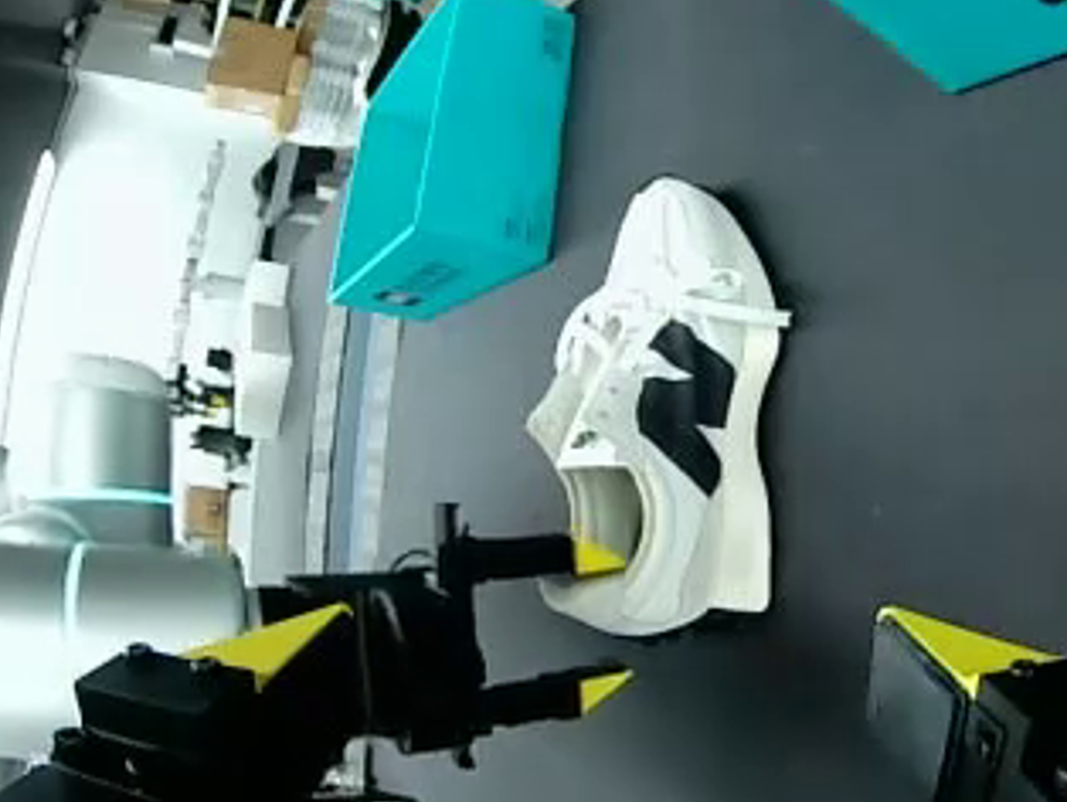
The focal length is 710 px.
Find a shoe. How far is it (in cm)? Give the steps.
Location: (643, 423)
Opposite edges: (543, 400), (756, 414)
Apparent size = √((756 - 543)² + (414 - 400)²) = 213 px
True size ≈ 12.5 cm
Depth = focal length · true size / apparent size = 710 · 12.5 / 213 = 41.7 cm
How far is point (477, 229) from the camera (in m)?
0.641
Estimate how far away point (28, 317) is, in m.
3.492
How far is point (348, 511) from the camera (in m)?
1.207
